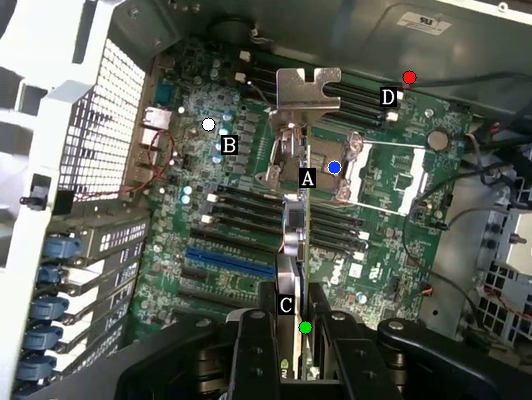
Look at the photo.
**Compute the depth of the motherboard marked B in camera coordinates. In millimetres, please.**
318 mm

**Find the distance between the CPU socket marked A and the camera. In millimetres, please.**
318 mm

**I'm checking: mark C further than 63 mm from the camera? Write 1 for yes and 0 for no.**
1

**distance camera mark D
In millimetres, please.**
292 mm

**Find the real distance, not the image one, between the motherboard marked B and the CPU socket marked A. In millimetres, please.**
129 mm

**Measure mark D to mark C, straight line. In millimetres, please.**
253 mm

